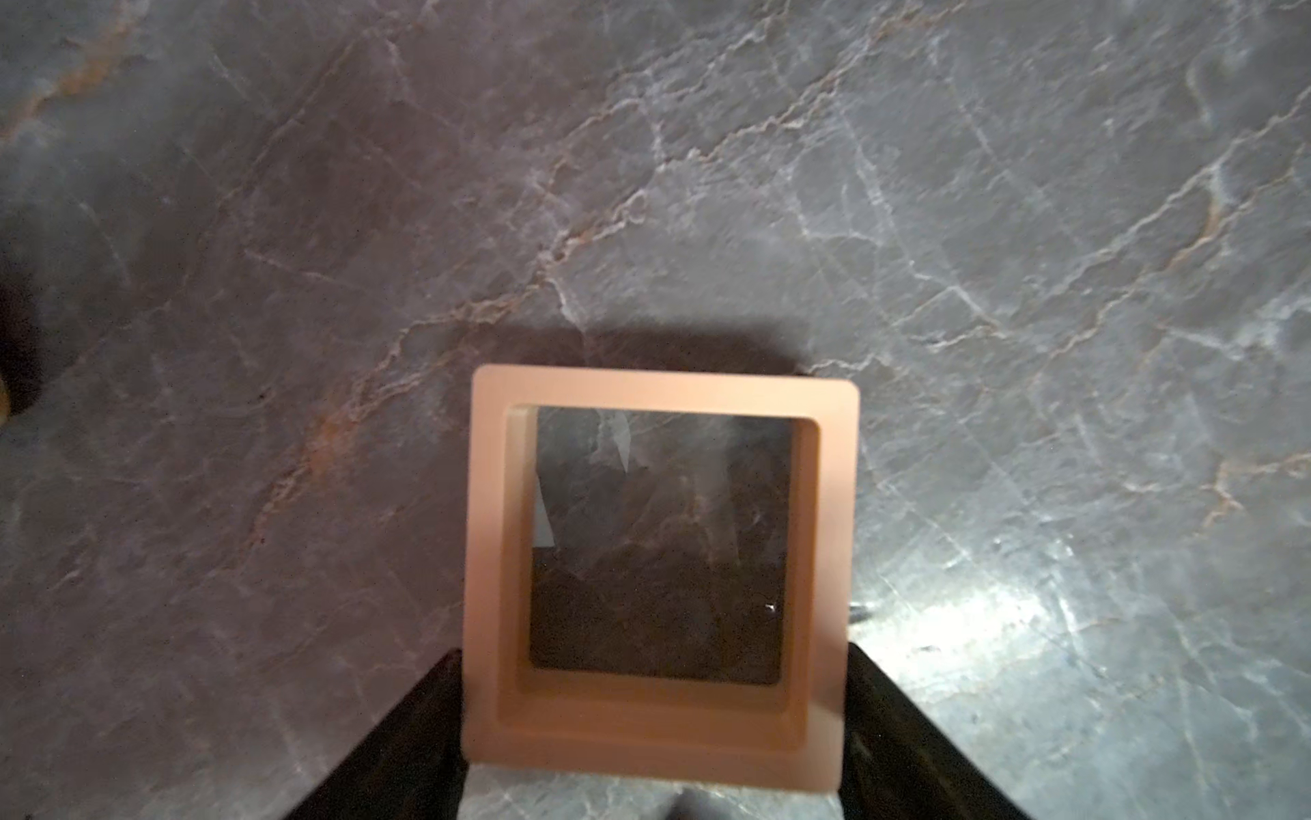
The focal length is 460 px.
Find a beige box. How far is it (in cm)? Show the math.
Position in the image: (516, 713)
Edge pixels: (465, 568), (849, 585)
Size in pixels = sqrt((849 - 465)^2 + (585 - 568)^2) = 384 px
Actual size: about 6.9 cm
Distance = focal length * actual size / size in pixels = 460 * 6.9 / 384 = 8.3 cm
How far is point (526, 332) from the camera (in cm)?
10.3
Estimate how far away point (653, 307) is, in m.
0.10
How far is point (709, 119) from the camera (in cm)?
10.0
